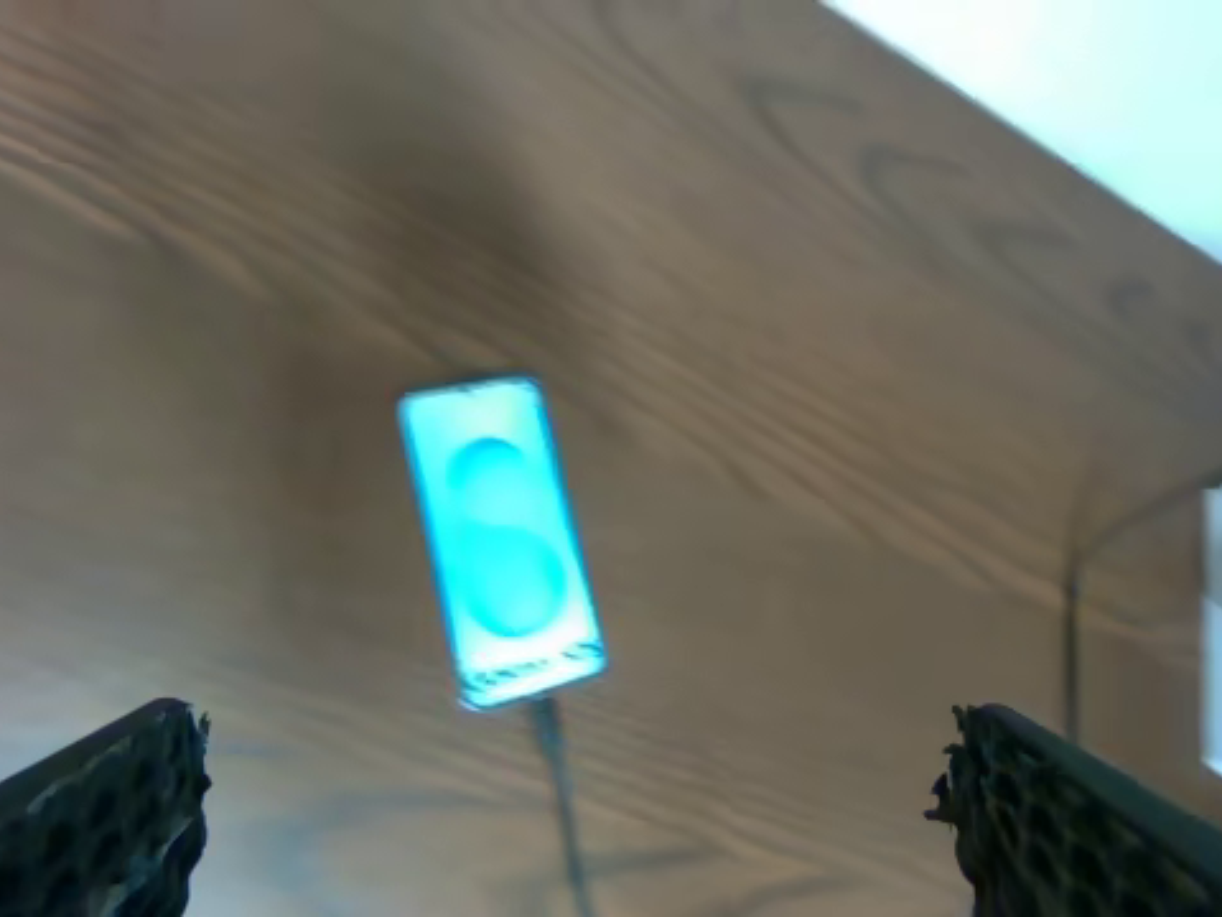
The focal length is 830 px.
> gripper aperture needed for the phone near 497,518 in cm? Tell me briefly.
Roughly 6.8cm.
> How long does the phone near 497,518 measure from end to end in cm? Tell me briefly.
Somewhere around 14.7cm.
